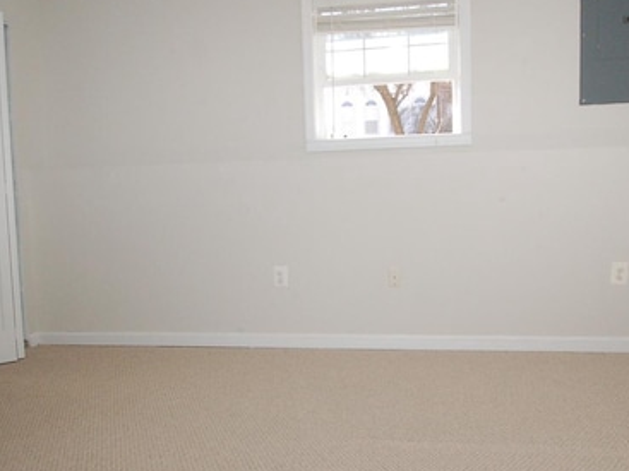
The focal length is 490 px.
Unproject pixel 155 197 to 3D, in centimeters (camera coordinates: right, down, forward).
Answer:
(-103, -26, 336)

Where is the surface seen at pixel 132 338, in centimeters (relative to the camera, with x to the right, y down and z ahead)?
(-119, 68, 347)

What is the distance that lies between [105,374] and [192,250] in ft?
2.86

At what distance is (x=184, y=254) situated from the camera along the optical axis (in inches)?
132

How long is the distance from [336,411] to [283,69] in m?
2.09

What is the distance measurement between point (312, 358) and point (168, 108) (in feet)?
6.19

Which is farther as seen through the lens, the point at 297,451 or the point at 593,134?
the point at 593,134

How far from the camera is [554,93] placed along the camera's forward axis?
2.76 m

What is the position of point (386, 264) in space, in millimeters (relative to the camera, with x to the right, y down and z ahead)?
(462, 179, 3050)

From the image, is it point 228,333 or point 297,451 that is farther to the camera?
point 228,333

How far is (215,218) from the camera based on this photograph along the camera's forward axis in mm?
3284

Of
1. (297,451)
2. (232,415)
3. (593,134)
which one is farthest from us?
(593,134)

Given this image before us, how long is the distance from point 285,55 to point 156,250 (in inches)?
60.5

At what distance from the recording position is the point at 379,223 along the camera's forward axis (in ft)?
9.97

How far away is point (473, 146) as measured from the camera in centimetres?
291

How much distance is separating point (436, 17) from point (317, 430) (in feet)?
8.01

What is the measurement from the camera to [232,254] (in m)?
3.29

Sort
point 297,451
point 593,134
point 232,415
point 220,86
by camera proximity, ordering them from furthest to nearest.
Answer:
point 220,86 > point 593,134 > point 232,415 > point 297,451

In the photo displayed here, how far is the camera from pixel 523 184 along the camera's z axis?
2.80 m

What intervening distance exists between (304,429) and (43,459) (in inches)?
38.2

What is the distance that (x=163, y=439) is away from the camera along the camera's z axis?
6.85ft

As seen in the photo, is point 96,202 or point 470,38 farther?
point 96,202

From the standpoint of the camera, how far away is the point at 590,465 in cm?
165
